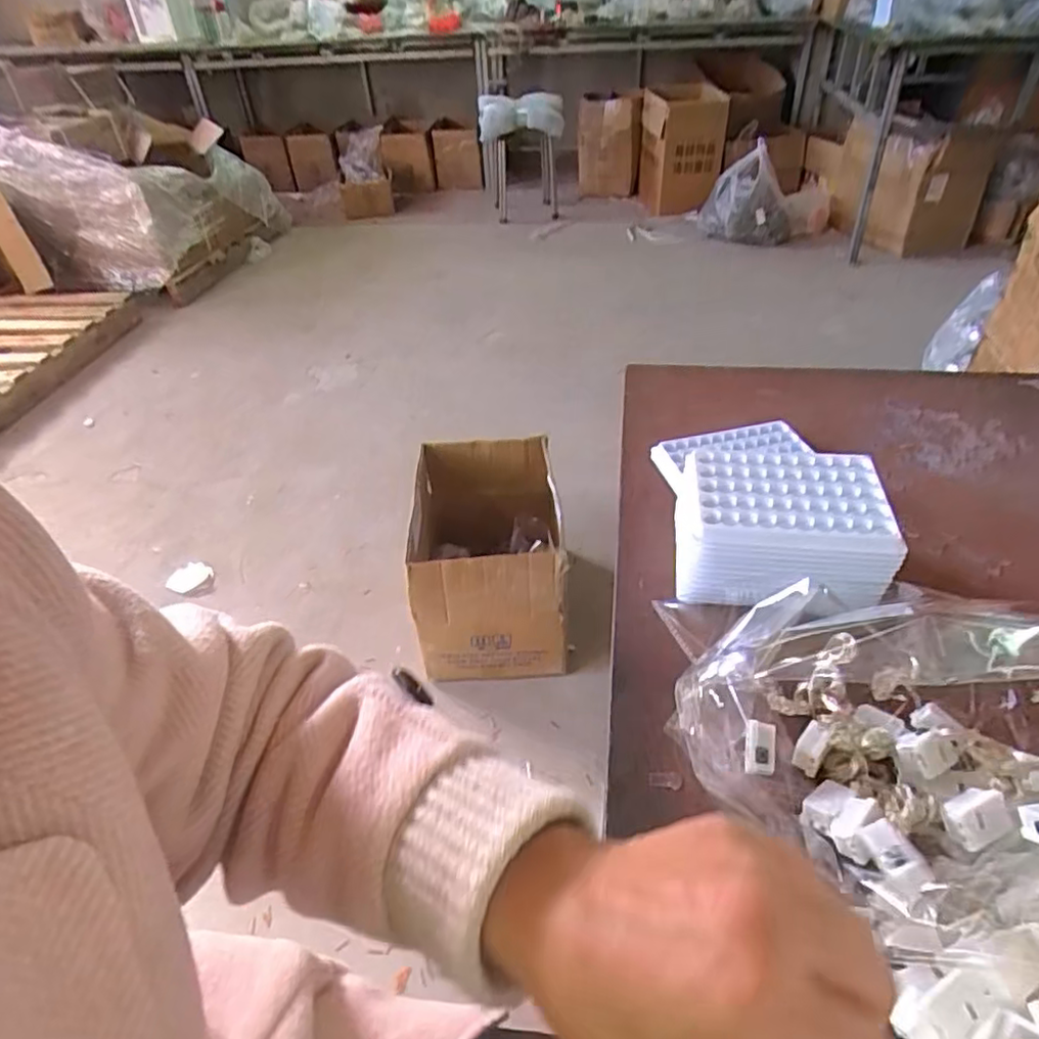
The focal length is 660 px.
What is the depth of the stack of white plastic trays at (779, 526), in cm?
46.0
